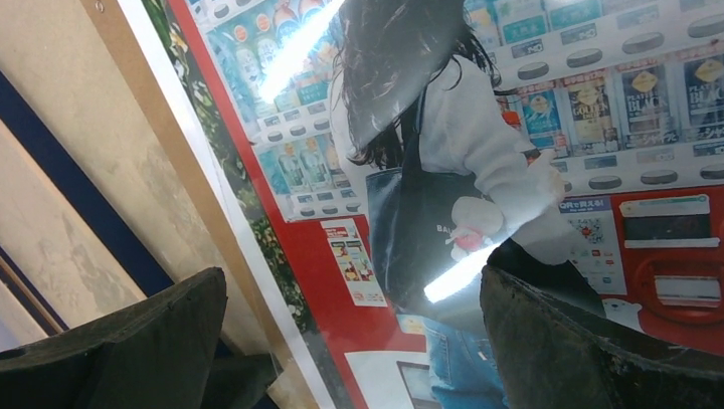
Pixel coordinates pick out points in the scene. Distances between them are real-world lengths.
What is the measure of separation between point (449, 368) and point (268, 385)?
0.431 ft

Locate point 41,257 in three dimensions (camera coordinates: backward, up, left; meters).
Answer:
(-0.431, -0.053, 0.321)

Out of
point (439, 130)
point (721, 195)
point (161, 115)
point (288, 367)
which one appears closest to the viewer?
point (721, 195)

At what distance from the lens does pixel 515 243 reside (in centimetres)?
13.9

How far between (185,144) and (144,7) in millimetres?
61

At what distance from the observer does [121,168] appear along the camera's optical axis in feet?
0.85

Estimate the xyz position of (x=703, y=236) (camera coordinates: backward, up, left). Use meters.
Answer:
(-0.110, -0.008, -0.086)

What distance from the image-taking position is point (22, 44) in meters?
0.25

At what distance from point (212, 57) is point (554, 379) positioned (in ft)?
0.52

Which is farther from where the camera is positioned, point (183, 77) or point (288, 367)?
point (288, 367)

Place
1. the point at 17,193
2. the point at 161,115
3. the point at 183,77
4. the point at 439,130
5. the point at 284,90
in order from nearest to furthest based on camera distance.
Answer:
1. the point at 439,130
2. the point at 284,90
3. the point at 183,77
4. the point at 161,115
5. the point at 17,193

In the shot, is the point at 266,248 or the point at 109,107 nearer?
the point at 266,248

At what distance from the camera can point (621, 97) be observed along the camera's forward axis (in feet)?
0.34

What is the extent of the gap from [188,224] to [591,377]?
0.722 feet

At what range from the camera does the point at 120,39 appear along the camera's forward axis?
0.19 m

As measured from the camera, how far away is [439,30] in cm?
12.0

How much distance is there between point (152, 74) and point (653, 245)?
0.662 feet

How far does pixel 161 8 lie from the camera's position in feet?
0.56

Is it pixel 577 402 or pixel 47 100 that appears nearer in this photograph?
pixel 577 402

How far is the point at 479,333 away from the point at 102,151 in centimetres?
23.8

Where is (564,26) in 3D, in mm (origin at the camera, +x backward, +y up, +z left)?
(-104, 43, -49)

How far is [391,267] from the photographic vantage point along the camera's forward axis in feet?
0.57

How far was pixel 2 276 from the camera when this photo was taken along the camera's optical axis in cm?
51.8
